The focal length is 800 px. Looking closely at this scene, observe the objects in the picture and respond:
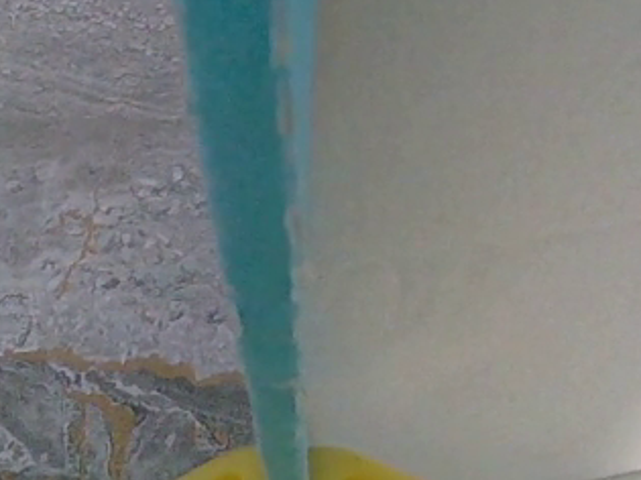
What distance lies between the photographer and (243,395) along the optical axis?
5.82 inches

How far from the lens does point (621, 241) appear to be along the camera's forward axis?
0.113 m

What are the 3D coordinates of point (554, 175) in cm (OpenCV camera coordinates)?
(3.0, -0.8, 10.3)

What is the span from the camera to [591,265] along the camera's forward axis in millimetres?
115

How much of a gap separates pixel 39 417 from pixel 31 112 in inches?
2.90

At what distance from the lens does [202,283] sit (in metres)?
0.159

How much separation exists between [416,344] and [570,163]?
35 millimetres

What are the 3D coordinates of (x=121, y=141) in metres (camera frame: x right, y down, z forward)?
(-0.045, -0.022, 0.177)

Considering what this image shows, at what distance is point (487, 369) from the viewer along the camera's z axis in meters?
0.125

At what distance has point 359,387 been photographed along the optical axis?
0.401ft

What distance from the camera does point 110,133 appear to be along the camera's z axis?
0.586ft

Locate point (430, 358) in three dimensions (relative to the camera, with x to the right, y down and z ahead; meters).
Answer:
(0.016, 0.018, 0.121)

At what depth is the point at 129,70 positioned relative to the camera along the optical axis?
18.8 cm

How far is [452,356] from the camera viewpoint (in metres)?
0.122
